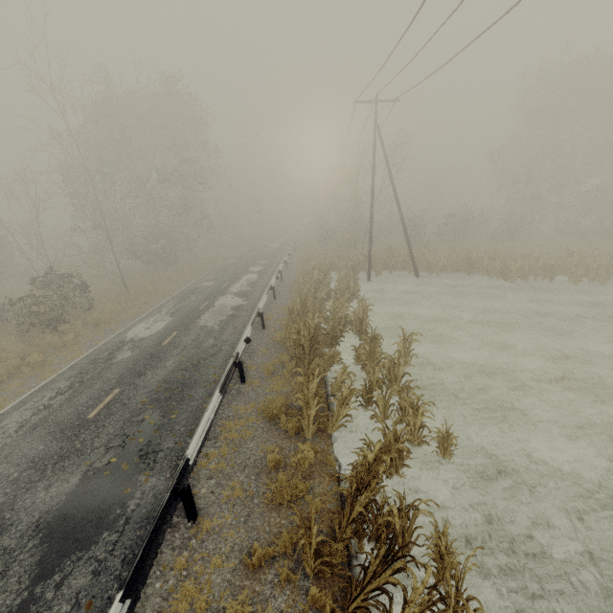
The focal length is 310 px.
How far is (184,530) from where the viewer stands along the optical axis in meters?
6.07

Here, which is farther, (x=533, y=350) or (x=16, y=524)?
(x=533, y=350)

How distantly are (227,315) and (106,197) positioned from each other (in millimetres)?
23057

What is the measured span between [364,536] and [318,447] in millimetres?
2255

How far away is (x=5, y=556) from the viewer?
5617mm

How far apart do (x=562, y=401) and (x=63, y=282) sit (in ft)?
86.3

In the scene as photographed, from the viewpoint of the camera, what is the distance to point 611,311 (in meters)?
15.3

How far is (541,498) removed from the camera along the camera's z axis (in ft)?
22.1

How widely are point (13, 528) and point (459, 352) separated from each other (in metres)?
14.4

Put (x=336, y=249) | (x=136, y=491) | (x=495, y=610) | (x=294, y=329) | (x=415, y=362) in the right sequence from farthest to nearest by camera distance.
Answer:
1. (x=336, y=249)
2. (x=415, y=362)
3. (x=294, y=329)
4. (x=136, y=491)
5. (x=495, y=610)

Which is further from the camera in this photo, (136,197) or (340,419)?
(136,197)

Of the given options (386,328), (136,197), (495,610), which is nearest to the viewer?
(495,610)

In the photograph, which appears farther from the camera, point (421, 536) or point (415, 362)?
point (415, 362)

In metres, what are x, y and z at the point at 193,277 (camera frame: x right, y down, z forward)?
(-10.96, -2.85, 29.86)

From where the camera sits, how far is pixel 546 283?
20.1m

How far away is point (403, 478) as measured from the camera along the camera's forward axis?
747cm

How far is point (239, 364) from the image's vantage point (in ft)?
35.3

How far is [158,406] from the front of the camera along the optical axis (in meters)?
9.70

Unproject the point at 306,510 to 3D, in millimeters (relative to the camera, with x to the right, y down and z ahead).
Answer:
(10, 4187, 6305)

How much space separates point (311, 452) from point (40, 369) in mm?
13273
